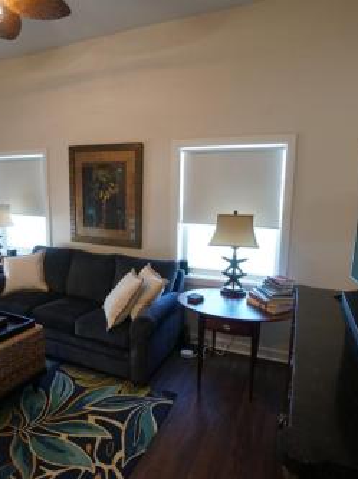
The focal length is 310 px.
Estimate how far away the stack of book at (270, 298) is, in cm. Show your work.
Opposite edges: (247, 295), (294, 295)
Real span ≈ 35.7 cm
Span in pixels = 294 − 247 = 47 px
Depth = focal length × real span ÷ span in pixels = 310 × 35.7 ÷ 47 = 235.5 cm
